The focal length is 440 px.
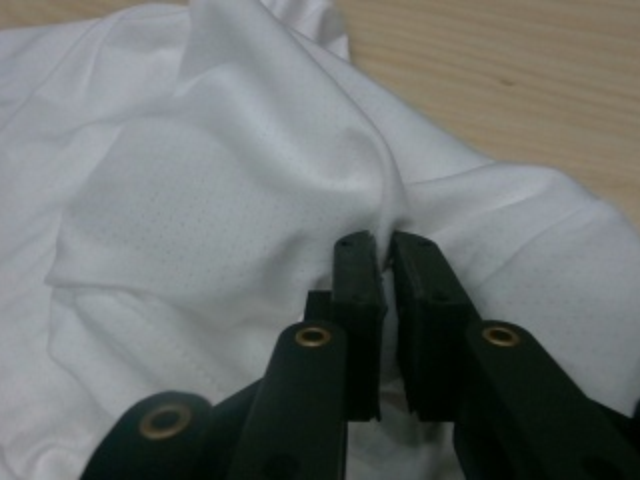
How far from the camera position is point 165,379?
107 mm

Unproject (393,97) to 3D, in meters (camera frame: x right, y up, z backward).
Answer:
(0.027, 0.052, -0.157)

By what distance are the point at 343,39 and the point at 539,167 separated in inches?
4.30

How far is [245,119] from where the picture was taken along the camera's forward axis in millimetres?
153

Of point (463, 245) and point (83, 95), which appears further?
point (83, 95)

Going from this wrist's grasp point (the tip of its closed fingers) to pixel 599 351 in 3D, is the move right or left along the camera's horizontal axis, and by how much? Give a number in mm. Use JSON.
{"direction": "right", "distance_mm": 44}

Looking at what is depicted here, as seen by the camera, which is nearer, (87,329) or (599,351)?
(599,351)

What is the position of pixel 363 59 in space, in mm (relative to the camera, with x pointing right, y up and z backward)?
(18, 76, -182)

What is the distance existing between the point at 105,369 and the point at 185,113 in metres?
0.101

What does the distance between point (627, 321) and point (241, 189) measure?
10.6 cm

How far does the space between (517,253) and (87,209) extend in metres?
0.143

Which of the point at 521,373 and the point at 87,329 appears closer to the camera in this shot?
the point at 521,373

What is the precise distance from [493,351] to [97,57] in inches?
8.51

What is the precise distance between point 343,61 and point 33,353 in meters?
0.142

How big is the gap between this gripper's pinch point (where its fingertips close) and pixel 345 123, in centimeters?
4.8

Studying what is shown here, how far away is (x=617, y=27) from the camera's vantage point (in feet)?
0.553

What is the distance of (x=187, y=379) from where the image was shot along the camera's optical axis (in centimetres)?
10.5

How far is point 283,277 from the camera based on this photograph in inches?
4.55

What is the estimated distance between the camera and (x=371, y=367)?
7.7 centimetres

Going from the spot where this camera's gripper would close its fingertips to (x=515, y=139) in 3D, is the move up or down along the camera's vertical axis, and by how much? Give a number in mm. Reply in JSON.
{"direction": "up", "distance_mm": 42}

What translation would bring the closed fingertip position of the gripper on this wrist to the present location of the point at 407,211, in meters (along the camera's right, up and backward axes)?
(0.009, 0.014, -0.008)

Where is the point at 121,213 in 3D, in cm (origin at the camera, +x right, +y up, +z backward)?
(-6.7, 0.9, -15.0)

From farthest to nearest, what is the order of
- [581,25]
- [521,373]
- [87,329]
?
[581,25] → [87,329] → [521,373]

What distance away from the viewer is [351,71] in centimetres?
16.4

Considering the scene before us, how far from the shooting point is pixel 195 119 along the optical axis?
0.547 feet

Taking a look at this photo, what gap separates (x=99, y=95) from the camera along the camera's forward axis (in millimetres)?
196

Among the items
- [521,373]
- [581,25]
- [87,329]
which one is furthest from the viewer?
[581,25]
